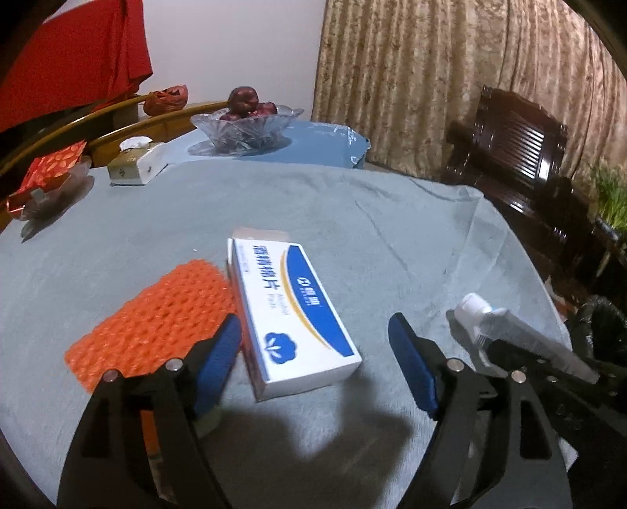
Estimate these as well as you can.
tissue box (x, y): (135, 162)
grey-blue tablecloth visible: Yes
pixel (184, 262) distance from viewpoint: 21.0 cm
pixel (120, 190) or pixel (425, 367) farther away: Pixel (120, 190)
